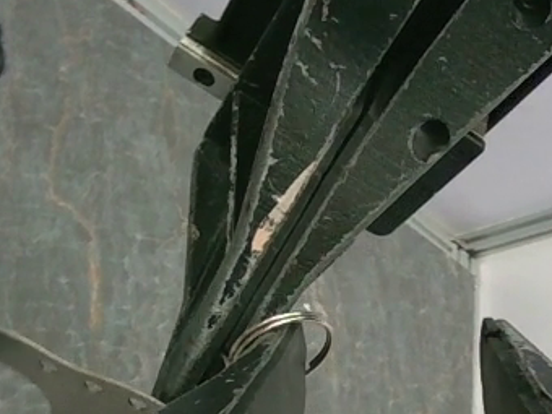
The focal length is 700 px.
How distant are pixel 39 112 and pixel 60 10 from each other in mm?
101

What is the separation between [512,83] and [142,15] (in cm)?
62.3

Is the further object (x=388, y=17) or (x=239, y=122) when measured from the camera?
(x=239, y=122)

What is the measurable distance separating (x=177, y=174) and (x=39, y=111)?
0.13 meters

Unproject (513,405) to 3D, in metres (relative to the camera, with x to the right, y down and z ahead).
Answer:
(0.035, 0.029, 0.097)

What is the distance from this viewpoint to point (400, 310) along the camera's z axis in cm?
84.0

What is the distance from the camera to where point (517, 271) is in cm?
97.9

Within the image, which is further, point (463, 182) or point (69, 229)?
point (463, 182)

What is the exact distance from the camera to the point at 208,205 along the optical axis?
184mm

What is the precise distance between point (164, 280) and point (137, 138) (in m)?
0.13

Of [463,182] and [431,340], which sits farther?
[463,182]

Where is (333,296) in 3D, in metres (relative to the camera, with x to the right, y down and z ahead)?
(0.065, 0.097, 0.762)

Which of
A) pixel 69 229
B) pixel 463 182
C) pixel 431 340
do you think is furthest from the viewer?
pixel 463 182

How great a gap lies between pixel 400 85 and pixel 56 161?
1.583ft

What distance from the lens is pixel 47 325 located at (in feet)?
1.77

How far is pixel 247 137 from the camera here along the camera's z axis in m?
0.17

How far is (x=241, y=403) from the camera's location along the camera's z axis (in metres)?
0.10

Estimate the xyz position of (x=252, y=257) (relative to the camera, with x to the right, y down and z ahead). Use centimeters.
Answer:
(-0.4, 1.0, 14.6)

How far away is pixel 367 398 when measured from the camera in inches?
29.58

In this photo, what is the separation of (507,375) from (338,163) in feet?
0.19

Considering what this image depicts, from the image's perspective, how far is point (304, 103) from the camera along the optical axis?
0.469 feet

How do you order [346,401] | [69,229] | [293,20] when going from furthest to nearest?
1. [346,401]
2. [69,229]
3. [293,20]

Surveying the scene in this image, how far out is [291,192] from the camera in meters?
0.14
